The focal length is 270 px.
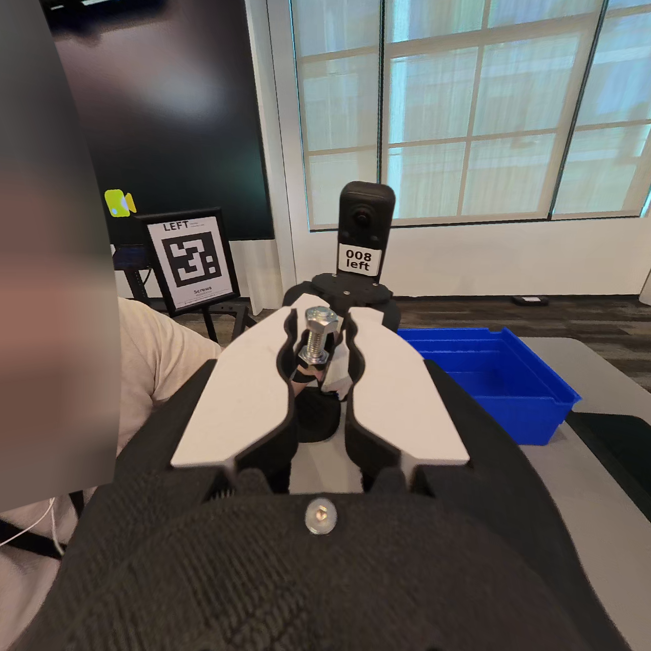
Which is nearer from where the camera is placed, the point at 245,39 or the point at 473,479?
the point at 473,479

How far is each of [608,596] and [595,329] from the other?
2615mm

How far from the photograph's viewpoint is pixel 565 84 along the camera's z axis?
6.888 feet

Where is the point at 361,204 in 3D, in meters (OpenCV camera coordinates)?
(0.029, -0.097, 0.218)

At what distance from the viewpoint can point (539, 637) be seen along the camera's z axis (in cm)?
3.8

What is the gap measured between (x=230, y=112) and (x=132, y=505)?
156.3 cm

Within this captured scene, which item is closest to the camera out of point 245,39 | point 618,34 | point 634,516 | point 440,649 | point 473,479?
point 440,649

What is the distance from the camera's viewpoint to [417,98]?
2282 mm

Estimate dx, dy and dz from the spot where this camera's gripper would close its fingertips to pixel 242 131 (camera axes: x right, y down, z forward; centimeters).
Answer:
(-37.2, -87.0, 109.0)

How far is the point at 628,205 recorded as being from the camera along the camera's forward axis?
2.332 metres

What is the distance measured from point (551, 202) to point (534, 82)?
0.930m

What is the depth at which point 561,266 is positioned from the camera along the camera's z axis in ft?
8.335

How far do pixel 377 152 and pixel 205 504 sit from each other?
2.957 m

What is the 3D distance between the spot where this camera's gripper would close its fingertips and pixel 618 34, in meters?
3.449

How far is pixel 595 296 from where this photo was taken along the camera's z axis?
267.2cm

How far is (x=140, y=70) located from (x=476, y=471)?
1821mm

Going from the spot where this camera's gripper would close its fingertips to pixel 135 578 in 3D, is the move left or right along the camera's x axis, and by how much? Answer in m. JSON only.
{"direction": "left", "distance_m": 0.028}

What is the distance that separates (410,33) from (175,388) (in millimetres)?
3050

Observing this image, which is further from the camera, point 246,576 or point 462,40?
point 462,40

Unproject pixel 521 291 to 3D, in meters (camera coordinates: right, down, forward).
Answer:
(1.931, -0.335, 2.684)

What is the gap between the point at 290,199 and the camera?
2691mm

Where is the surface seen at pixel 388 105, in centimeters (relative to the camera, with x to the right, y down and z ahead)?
(53.4, -188.1, 233.3)

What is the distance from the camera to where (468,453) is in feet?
0.214

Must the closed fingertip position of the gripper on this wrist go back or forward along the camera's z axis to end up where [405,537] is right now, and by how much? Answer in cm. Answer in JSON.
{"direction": "back", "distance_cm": 9.8}

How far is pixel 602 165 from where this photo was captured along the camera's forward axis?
2.256 meters

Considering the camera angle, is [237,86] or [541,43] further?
[541,43]

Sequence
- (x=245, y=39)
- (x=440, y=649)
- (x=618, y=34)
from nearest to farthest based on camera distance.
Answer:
(x=440, y=649), (x=245, y=39), (x=618, y=34)
